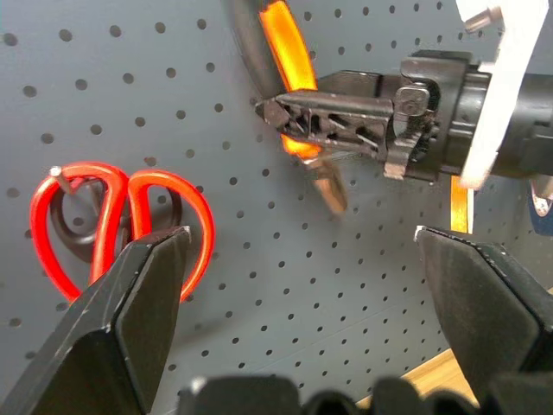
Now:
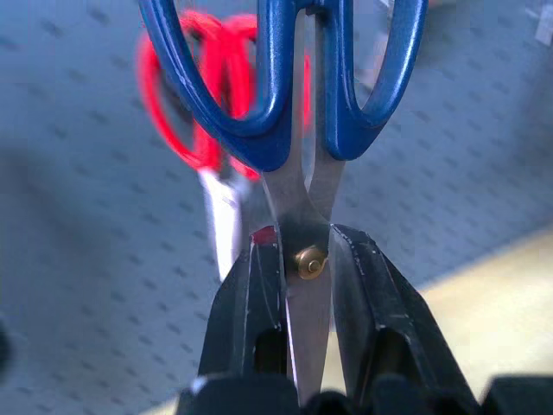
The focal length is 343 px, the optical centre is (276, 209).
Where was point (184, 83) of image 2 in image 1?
moved
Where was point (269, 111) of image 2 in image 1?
moved
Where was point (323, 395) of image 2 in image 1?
on the gripper
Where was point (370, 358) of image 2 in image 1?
on the gripper
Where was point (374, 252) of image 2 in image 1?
on the gripper
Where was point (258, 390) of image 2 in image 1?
on the gripper
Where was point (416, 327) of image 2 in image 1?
on the gripper
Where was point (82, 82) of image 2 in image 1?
out of view
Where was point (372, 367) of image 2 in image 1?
on the gripper
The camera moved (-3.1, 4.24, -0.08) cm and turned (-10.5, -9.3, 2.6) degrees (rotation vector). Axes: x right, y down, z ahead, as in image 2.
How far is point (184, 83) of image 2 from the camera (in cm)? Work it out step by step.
Match in image 1: it moved, so can't triangulate
Depth ≈ 7.1 cm
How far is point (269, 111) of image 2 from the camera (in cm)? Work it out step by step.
Match in image 1: it moved, so can't triangulate
Depth ≈ 8.2 cm
